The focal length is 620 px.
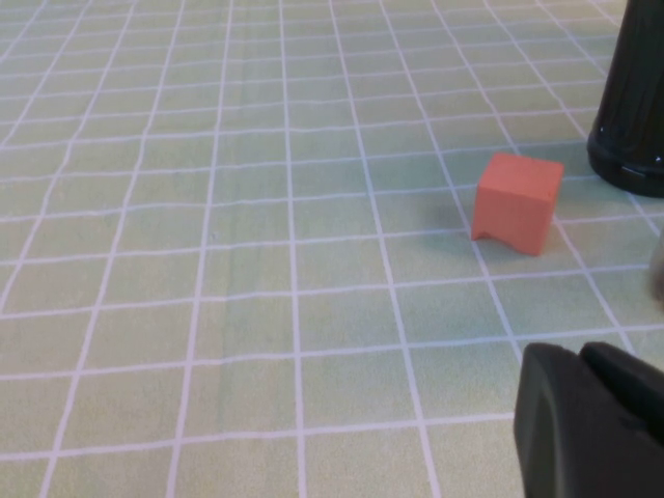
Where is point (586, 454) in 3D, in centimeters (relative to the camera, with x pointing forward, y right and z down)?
(7.8, 3.2, 2.5)

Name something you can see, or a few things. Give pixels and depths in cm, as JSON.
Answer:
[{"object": "orange cube", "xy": [518, 200], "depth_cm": 30.4}]

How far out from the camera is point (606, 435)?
8.3 centimetres

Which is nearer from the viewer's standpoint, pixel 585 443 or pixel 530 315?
pixel 585 443

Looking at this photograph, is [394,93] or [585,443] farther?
[394,93]

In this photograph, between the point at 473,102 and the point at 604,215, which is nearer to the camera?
the point at 604,215

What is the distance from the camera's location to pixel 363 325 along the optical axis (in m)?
0.29

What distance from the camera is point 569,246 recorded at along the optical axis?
325 mm

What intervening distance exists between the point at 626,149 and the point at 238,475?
262mm

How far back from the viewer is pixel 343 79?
48.2cm

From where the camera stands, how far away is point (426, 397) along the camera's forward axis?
259mm

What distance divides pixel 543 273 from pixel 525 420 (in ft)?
0.70

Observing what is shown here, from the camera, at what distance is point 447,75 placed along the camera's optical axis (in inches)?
18.82

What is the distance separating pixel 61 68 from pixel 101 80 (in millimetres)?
45

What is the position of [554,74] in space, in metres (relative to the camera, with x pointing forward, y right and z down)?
(0.470, 0.168, -0.137)

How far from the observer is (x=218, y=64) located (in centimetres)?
51.0

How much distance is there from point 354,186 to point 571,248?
4.96 inches

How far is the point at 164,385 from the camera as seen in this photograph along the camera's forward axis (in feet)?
0.89
